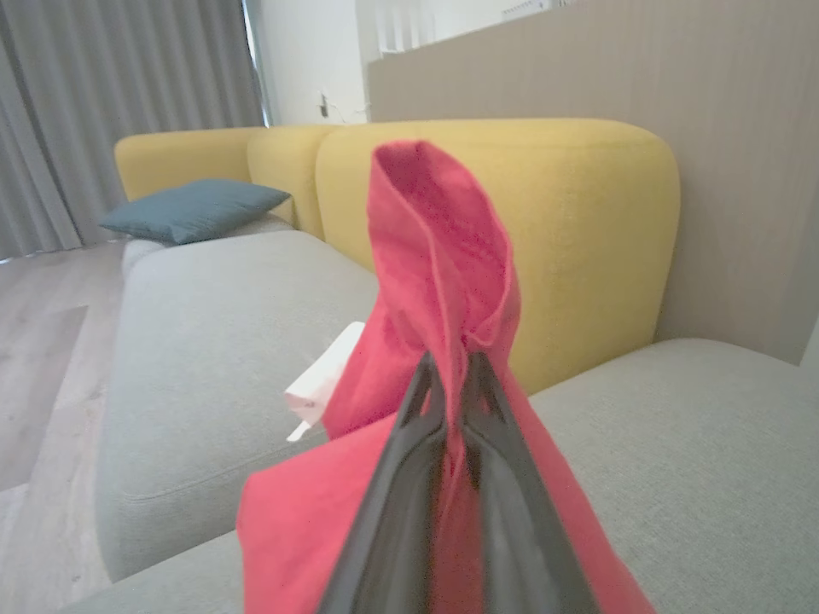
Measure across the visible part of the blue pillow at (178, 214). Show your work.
True size ≈ 62.3 cm
Endpoints: (108, 229), (287, 193)
Size in pixels = √((287 - 108)² + (229 - 193)²) = 183 px
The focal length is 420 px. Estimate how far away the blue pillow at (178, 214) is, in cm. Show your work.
Distance from the camera = focal length × true size / size in pixels = 420 × 62.3 / 183 = 143.0 cm
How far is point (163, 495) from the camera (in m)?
0.444
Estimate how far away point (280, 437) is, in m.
0.506
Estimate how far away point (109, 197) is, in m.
2.758
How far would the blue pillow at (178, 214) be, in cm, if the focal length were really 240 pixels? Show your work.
Distance from the camera = focal length × true size / size in pixels = 240 × 62.3 / 183 = 81.7 cm
